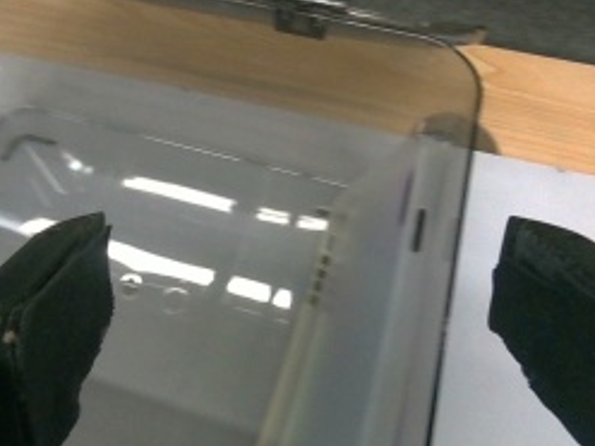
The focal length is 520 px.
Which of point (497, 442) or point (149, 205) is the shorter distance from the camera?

Point (497, 442)

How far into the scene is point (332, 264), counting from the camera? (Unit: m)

~0.244 meters

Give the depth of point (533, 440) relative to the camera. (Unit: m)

~0.215 meters

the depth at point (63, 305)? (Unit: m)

~0.075 meters

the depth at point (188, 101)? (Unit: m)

~0.282 meters

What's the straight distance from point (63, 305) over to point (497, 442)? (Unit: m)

~0.194 meters

